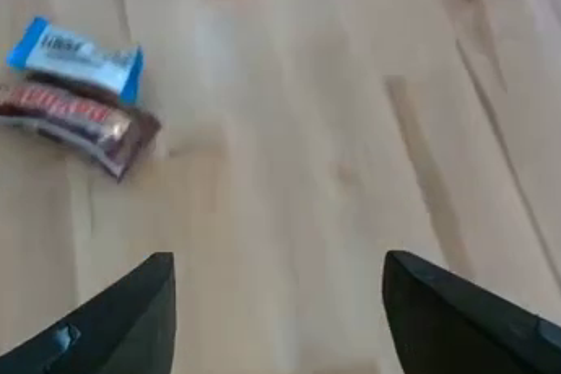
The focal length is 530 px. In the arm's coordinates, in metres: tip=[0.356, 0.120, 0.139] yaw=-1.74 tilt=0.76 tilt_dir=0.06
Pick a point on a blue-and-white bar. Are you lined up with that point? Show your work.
Blue-and-white bar: at (75, 59)
Spot straight below the gripper: (334, 345)
Error right in the image ≈ -0.129 m
Error up in the image ≈ 0.149 m
Image right, in the arm's axes = (cos(yaw), sin(yaw)) = (cos(-1.74), sin(-1.74)) = (-0.168, -0.986)
Image up, in the arm's axes = (-sin(yaw), cos(yaw)) = (0.986, -0.168)
Move = error right × image right + error up × image up = -0.129 × (-0.168, -0.986) + 0.149 × (0.986, -0.168) = (0.169, 0.102) m
New position = tip + move = (0.356, 0.120) + (0.169, 0.102) = (0.525, 0.222) m
Distance to move = √(0.169² + 0.102²) = 0.197 m
Lined up (within 0.02 m)? 0.197 ≥ 0.02, so no
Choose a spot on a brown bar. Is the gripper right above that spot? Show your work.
Brown bar: at (65, 121)
Spot straight below the gripper: (334, 345)
Error right in the image ≈ -0.128 m
Error up in the image ≈ 0.109 m
Image right, in the arm's axes = (cos(yaw), sin(yaw)) = (cos(-1.74), sin(-1.74)) = (-0.168, -0.986)
Image up, in the arm's axes = (-sin(yaw), cos(yaw)) = (0.986, -0.168)
Move = error right × image right + error up × image up = -0.128 × (-0.168, -0.986) + 0.109 × (0.986, -0.168) = (0.129, 0.108) m
New position = tip + move = (0.356, 0.120) + (0.129, 0.108) = (0.485, 0.228) m
Distance to move = √(0.129² + 0.108²) = 0.168 m
Lined up (within 0.02 m)? 0.168 ≥ 0.02, so no
